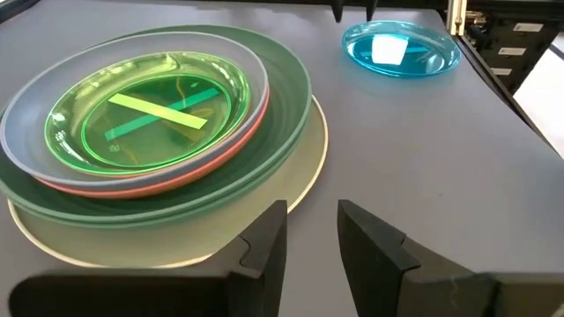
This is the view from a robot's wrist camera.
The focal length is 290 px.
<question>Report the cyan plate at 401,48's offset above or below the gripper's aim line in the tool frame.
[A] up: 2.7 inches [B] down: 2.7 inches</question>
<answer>A</answer>
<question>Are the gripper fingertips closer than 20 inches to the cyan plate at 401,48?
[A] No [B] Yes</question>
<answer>B</answer>
